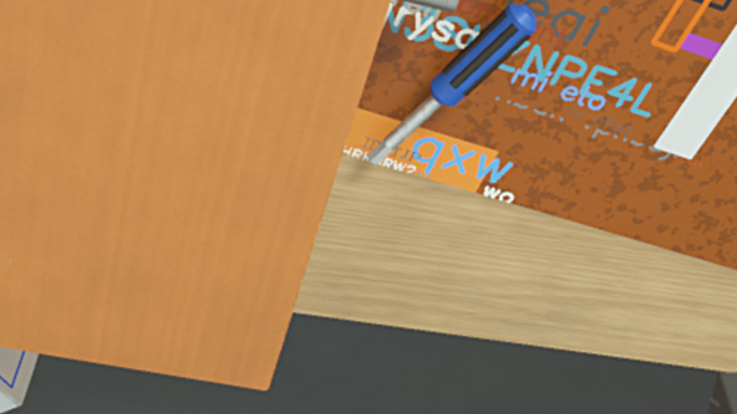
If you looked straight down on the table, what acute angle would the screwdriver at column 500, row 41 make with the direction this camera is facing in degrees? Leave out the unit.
40
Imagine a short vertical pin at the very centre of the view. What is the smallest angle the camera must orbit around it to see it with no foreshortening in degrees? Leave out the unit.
50
